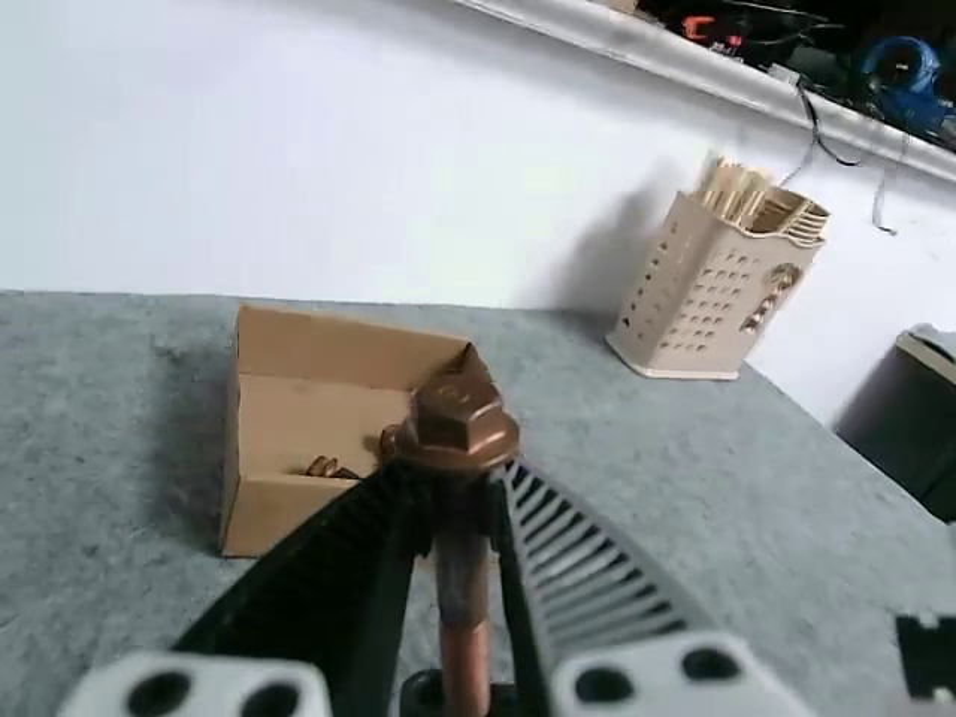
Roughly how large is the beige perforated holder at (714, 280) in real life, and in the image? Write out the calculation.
True size ~ 18.9 cm
Opposite edges: (665, 377), (766, 188)
Size in the image = sqrt((766 - 665)**2 + (377 - 188)**2) = 214 px
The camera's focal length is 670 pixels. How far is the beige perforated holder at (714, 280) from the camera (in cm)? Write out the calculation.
Distance = focal length * true size / size in the image = 670 * 18.9 / 214 = 59.2 cm
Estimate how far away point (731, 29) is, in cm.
59.1
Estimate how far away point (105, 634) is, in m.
0.267
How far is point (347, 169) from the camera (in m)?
0.490
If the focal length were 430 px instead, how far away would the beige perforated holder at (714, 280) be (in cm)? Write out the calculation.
Distance = focal length * true size / size in the image = 430 * 18.9 / 214 = 38.0 cm
